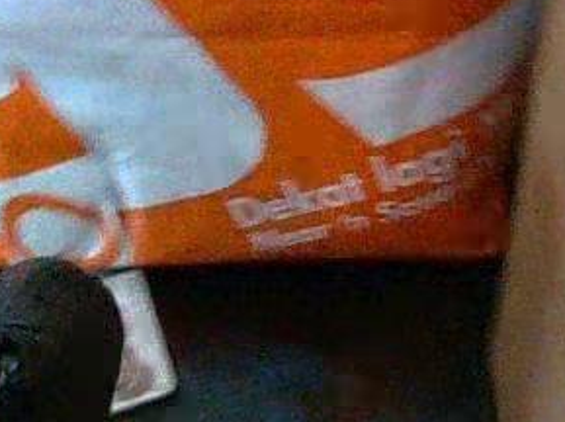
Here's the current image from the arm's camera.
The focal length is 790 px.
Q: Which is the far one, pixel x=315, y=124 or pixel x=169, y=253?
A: Pixel x=169, y=253
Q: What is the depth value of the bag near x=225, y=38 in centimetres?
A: 25.2 centimetres
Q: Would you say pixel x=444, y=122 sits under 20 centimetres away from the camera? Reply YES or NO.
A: NO
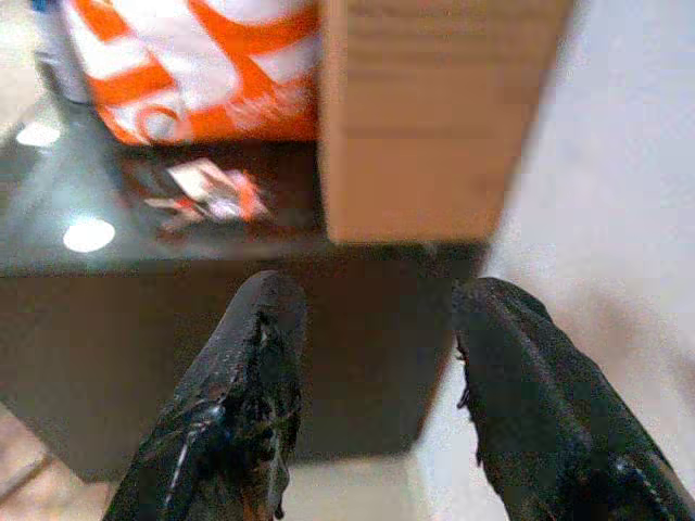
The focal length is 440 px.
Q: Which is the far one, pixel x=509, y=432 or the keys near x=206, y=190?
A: The keys near x=206, y=190
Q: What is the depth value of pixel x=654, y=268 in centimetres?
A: 25.3 centimetres
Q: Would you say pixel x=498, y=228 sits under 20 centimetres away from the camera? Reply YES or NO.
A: NO
